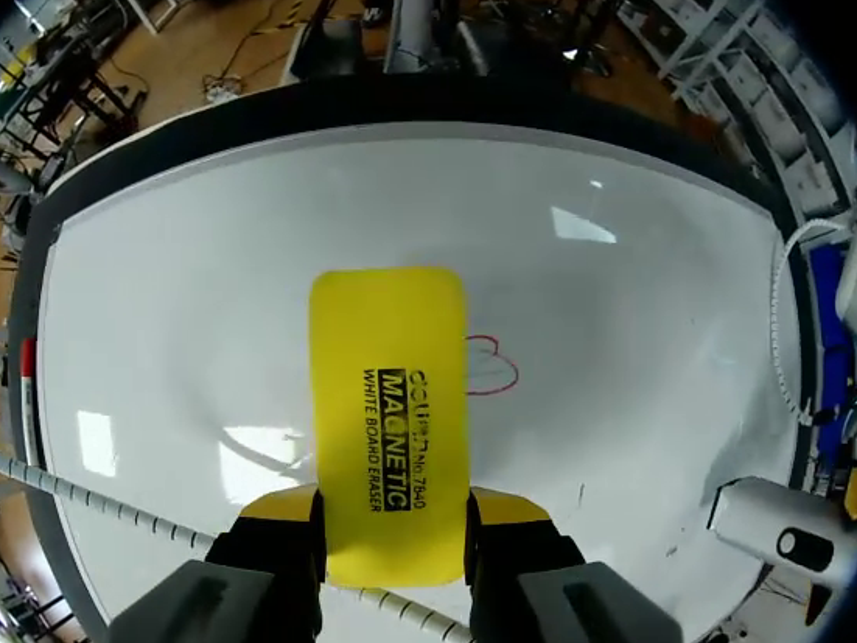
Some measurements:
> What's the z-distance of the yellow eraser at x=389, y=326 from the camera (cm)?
9.3
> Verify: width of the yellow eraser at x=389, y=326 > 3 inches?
No
